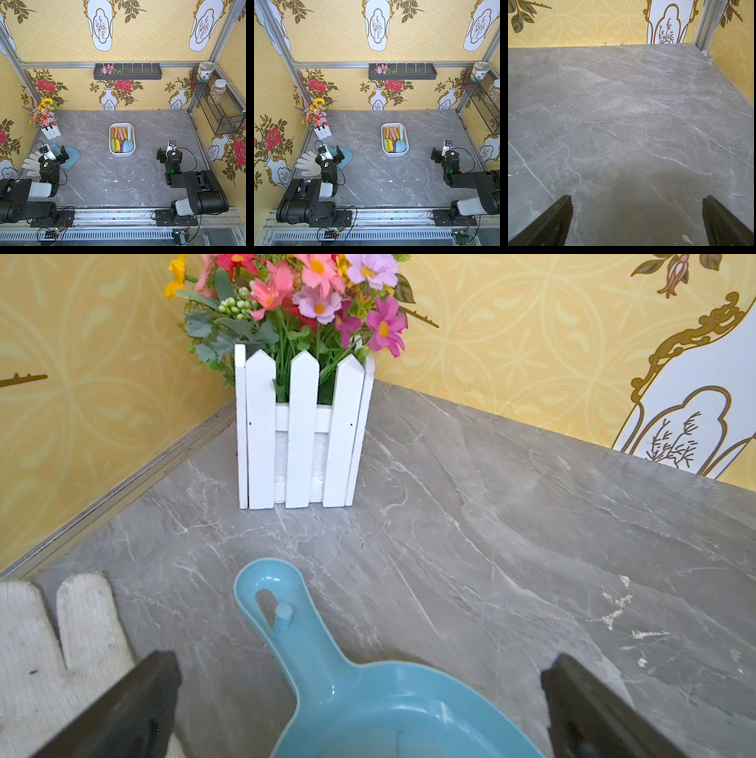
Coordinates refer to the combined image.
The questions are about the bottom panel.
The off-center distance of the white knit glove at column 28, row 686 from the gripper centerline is 152 millimetres to the left.
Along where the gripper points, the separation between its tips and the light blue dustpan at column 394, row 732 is 47 millimetres.
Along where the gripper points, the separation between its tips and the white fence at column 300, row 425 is 182 millimetres.
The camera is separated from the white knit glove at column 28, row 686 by 179 millimetres.
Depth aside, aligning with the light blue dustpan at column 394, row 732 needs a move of 21 millimetres to the right and 107 millimetres down.
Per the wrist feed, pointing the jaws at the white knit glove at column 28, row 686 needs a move down.
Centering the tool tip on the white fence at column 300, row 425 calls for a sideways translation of 35 millimetres to the left.
